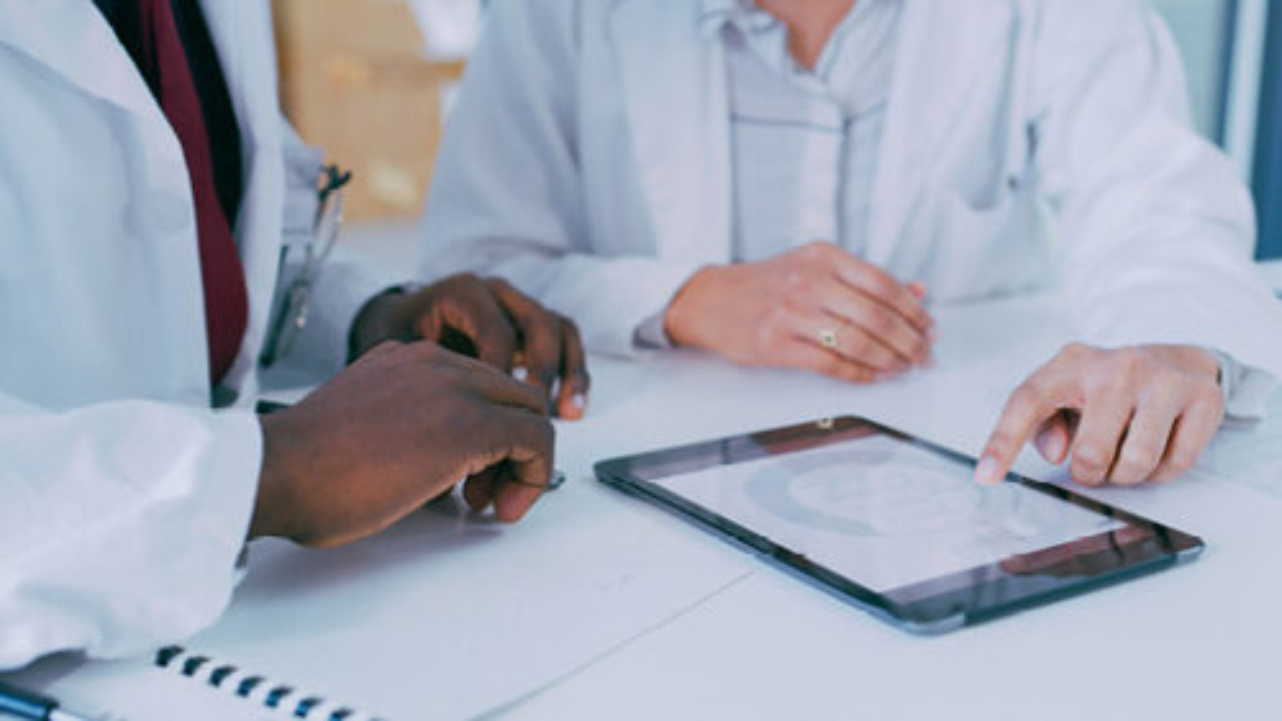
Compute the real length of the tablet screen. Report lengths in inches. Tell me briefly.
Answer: Best guess, 8.7 inches.
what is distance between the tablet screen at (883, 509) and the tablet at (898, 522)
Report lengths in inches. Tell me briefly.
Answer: 0.7 inches or so.
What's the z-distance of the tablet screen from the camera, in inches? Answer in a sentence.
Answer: Its depth is about 35.6 inches.
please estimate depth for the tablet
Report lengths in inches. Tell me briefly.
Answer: Estimated at 34.9 inches.
